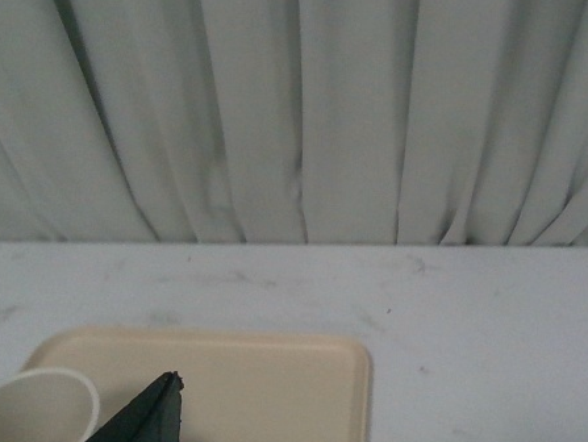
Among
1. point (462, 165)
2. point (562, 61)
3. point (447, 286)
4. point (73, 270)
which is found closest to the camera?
point (562, 61)

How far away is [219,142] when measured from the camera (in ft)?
1.72

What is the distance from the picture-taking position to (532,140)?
47.2 centimetres

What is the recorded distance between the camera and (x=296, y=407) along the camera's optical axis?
0.42 metres

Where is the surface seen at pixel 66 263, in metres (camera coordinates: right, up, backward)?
(-0.263, -0.051, -0.624)

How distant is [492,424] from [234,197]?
13.04 inches

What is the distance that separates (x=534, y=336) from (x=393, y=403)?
5.96 inches

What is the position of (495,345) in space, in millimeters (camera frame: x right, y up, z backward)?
(181, -112, -453)

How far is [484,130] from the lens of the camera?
457 mm

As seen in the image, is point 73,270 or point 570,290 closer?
point 570,290

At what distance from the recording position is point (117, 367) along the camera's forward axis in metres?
0.47

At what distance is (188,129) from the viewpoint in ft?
1.67

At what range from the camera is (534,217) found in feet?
1.72

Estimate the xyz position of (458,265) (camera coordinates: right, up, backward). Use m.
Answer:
(0.177, -0.047, -0.550)

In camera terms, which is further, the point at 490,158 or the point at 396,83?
the point at 490,158

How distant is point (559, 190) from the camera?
1.614 ft

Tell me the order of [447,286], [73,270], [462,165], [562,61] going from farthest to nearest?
[73,270], [447,286], [462,165], [562,61]

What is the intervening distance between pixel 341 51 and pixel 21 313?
416mm

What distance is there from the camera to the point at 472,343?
0.46 meters

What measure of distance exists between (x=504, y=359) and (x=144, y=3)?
0.42m

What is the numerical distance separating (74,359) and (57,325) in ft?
0.20

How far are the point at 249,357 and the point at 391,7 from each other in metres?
0.32
